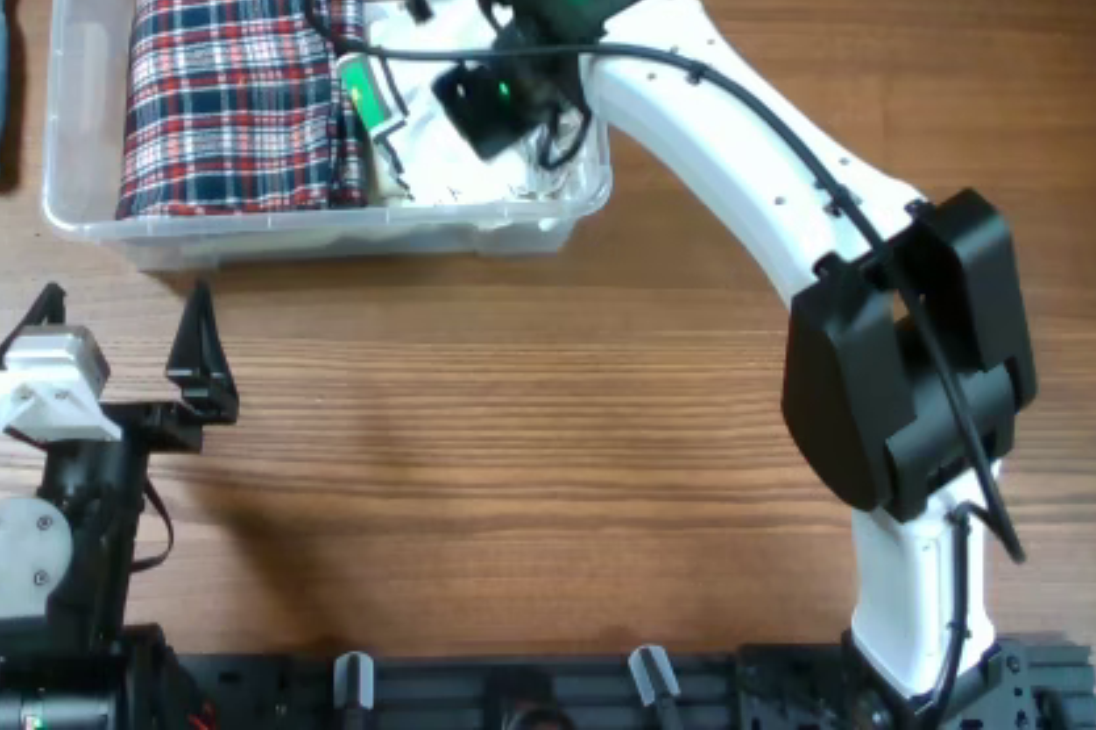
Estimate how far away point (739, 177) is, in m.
0.525
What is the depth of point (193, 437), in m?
0.721
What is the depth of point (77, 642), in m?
0.619
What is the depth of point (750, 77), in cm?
54.9
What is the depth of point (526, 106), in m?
0.739
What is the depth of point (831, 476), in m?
0.544
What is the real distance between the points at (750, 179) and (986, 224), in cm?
9.7
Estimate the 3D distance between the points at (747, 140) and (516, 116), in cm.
26.1
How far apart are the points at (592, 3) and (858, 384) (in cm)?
22.6
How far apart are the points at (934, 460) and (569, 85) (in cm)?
25.6
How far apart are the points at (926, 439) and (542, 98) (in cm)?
30.7
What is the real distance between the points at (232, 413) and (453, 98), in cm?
24.0
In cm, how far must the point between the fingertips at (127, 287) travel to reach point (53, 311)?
5.0
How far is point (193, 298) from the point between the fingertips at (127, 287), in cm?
5.4
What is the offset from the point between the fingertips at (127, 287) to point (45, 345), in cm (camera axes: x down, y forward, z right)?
3.7, 0.4, -5.3
